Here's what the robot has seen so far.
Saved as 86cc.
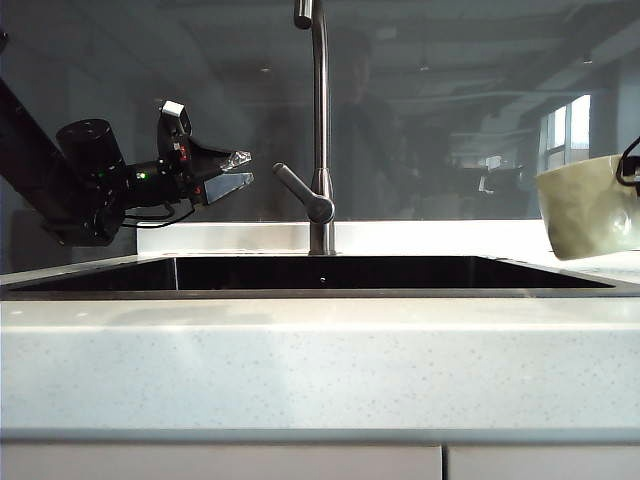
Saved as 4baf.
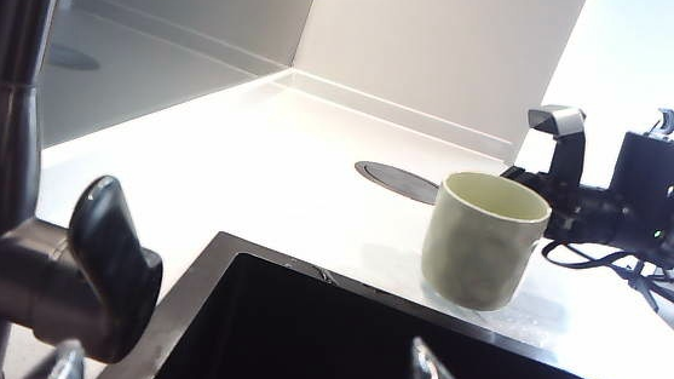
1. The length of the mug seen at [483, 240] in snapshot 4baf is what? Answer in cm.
12.5
